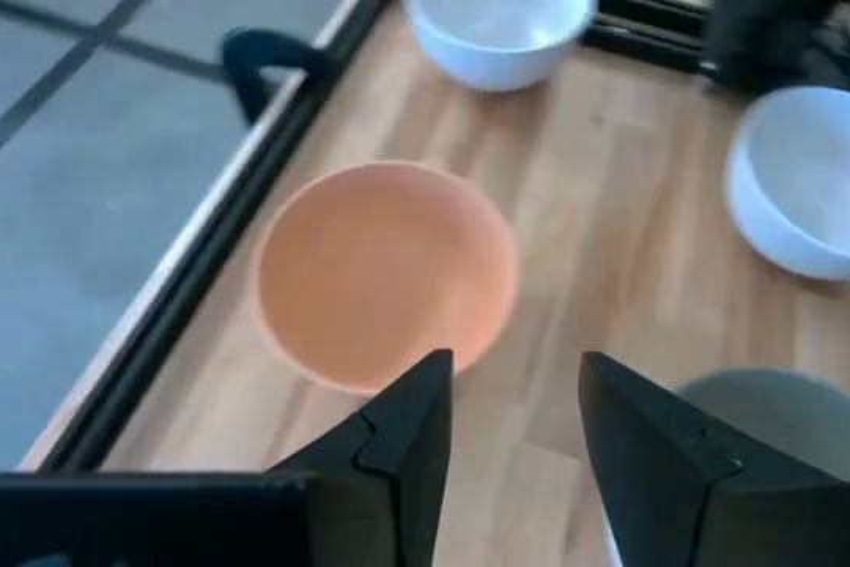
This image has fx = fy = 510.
sideways move to the peach bowl at <386, 259>:
Left: 76 millimetres.
the white bowl at <847, 202> lateral side:
Right.
end effector to the peach bowl at <386, 259> axial:
249 millimetres.
